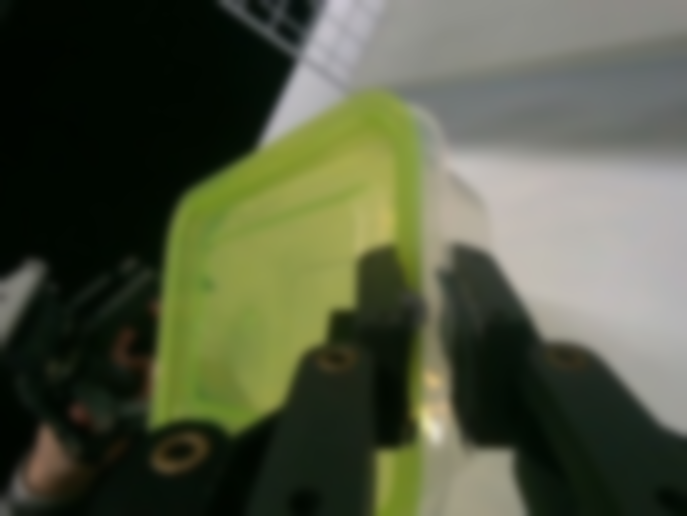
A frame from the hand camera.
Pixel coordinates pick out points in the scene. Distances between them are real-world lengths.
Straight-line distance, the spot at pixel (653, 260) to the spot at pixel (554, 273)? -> 0.038 meters
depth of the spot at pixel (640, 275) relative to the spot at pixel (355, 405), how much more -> 0.096 meters
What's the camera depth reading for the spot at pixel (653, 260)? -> 0.156 meters
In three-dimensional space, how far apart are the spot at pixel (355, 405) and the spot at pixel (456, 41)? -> 0.274 meters
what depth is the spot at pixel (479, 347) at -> 0.076 meters
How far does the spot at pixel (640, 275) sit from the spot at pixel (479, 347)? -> 0.118 meters
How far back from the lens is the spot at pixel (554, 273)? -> 0.187 meters
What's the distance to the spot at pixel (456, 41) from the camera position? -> 0.280 meters
